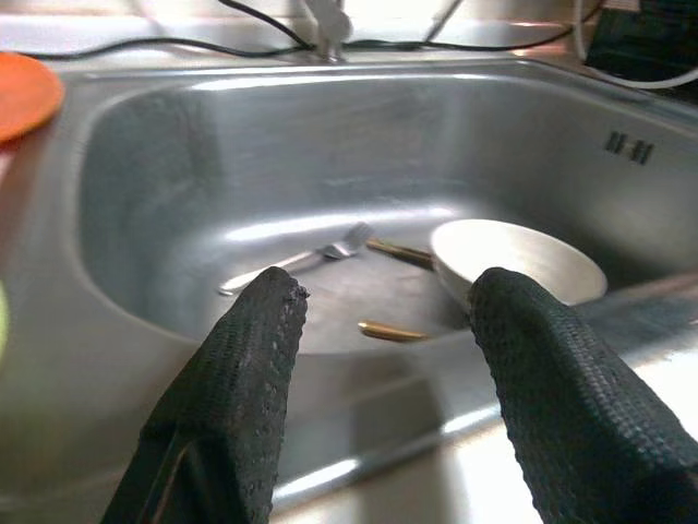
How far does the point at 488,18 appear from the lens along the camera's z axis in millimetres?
614

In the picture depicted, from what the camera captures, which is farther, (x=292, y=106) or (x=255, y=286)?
(x=292, y=106)

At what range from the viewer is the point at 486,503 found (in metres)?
0.101

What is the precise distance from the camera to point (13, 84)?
31.6 cm

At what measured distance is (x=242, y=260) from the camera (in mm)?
469

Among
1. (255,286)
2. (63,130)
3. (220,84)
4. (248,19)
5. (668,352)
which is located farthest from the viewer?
(248,19)

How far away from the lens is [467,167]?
552 millimetres

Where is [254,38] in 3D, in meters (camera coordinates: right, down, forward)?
(-0.108, -0.252, 0.488)

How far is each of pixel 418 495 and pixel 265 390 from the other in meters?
0.050

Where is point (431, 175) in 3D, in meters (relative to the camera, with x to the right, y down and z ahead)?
(0.101, -0.111, 0.553)

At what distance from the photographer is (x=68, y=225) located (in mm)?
203

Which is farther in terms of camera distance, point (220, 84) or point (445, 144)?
point (445, 144)

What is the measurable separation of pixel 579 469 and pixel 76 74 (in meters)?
0.466

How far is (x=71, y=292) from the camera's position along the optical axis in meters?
0.156

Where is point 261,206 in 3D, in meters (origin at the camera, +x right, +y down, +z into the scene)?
(-0.099, -0.062, 0.482)

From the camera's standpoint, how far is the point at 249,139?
441 mm

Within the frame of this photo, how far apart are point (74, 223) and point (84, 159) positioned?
0.083 meters

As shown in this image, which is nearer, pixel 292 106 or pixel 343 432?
pixel 343 432

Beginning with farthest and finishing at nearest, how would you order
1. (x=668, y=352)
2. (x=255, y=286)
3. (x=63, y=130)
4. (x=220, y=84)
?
(x=220, y=84), (x=63, y=130), (x=668, y=352), (x=255, y=286)

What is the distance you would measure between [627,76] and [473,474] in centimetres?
55.8

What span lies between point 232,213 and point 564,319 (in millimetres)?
428

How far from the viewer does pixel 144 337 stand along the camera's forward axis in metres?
0.135

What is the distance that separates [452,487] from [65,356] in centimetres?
11.2
